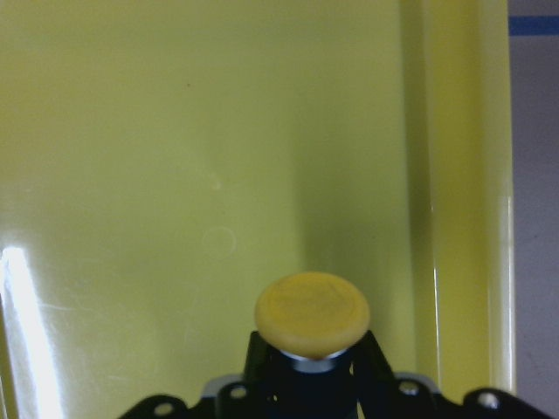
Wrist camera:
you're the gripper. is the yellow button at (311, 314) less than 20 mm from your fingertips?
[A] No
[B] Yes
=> A
